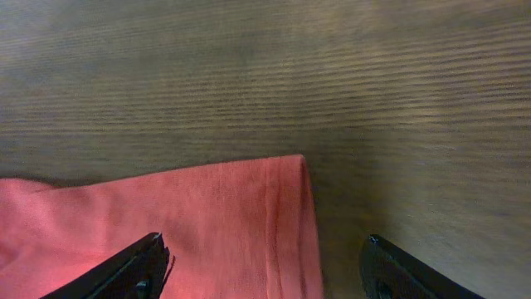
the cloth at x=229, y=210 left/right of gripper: left
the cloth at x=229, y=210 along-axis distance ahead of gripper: 3.0 centimetres
